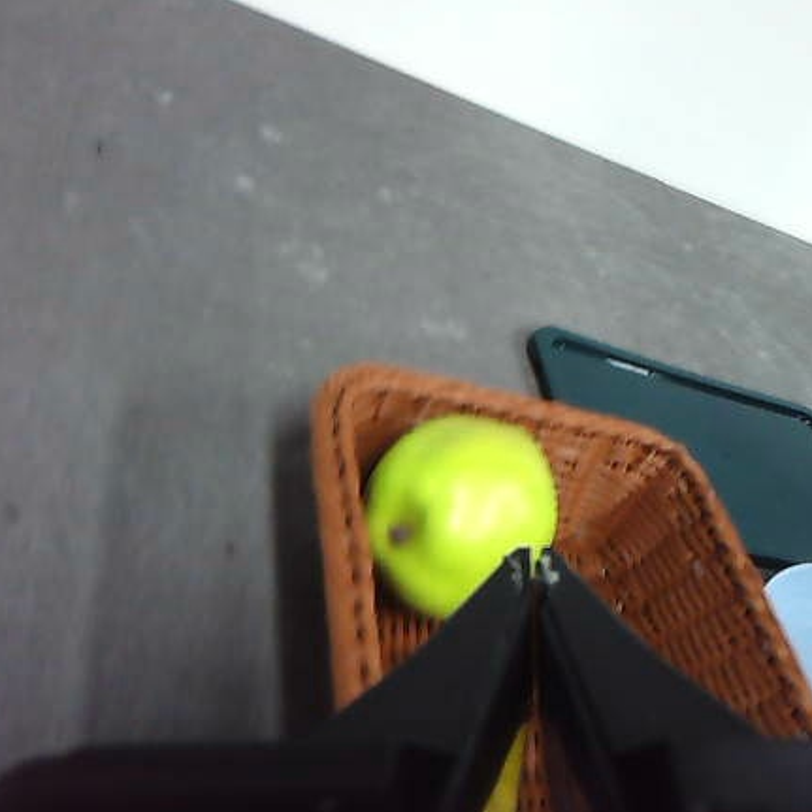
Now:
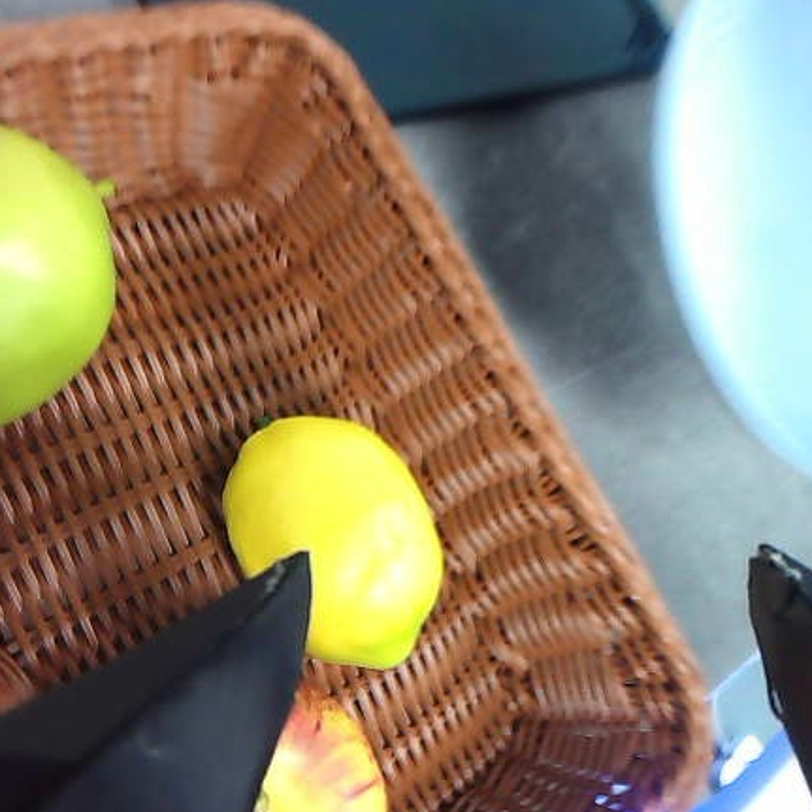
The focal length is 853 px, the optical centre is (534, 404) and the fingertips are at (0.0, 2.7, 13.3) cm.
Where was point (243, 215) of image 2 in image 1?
[598, 568]
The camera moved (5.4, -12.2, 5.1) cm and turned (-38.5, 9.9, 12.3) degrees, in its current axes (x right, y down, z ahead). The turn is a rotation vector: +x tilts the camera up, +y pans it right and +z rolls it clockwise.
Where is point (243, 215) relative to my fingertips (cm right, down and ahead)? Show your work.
Match in image 1: (598, 568)
Lens distortion: small
Without the rotation = (598, 568) rotated by (38.5, -9.9, -12.3) degrees = (413, -42)
Shift in y = -42 - 215 = -257 px
Pixels from centre = -42 - 404 = -446 px
Depth = (focal length · move down - pixels from centre · move ahead) / shift = (853 · (-12.2) - (-446) · 5.1) / (-257) = (-10406.6 - (-2274.6)) / (-257) = -8132 / (-257) = 31.6 cm
Right of the camera = (x - centre x) · depth / focal length = (243 - 534) · 31.6 / 853 = -10.8 cm
Down from the camera = (y - centre y) · depth / focal length = (215 - 404) · 31.6 / 853 = -7.0 cm
Offset = (right, down, depth) - fingertips = (-10.8, -7.0, 31.6) - (0.0, 2.7, 13.3) = (-10.8, -9.7, 18.3) cm
Between the fingers? no
